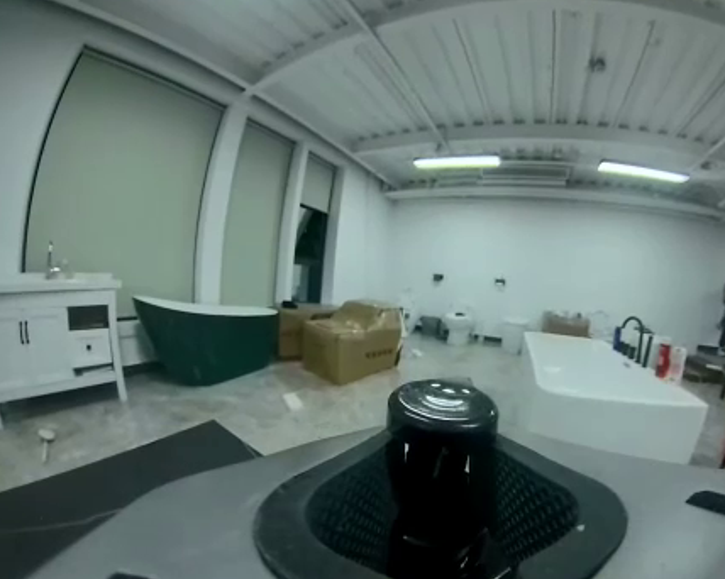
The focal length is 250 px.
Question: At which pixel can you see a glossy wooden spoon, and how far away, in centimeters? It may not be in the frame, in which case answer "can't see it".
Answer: can't see it

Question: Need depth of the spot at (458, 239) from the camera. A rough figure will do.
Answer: ~424 centimeters.

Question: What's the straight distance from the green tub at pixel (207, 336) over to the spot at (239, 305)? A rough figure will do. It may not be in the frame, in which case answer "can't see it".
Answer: ~101 centimeters.

